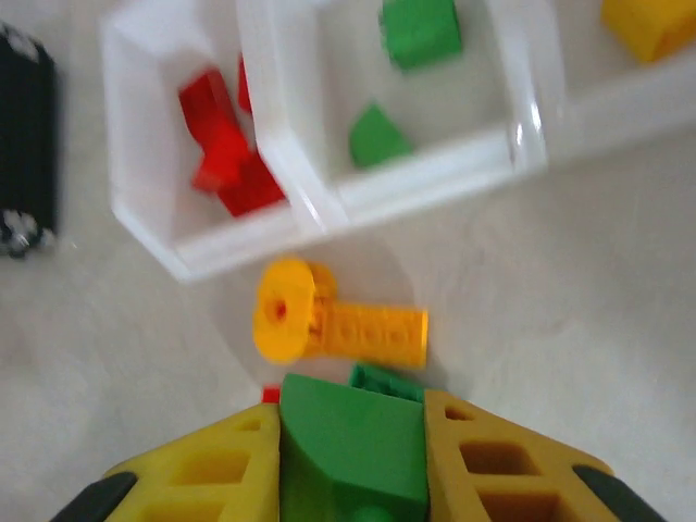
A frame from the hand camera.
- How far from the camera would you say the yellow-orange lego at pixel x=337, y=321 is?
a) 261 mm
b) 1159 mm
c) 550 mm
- a) 261 mm
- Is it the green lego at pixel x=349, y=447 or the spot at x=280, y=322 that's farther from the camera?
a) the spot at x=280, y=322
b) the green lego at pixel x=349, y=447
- a) the spot at x=280, y=322
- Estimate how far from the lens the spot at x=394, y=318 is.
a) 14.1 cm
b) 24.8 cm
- b) 24.8 cm
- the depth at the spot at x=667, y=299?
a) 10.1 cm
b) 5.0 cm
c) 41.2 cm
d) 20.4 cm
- d) 20.4 cm
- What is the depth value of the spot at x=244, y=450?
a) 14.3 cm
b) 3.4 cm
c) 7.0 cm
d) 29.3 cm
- c) 7.0 cm
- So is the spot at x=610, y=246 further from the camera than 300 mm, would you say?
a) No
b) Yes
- a) No
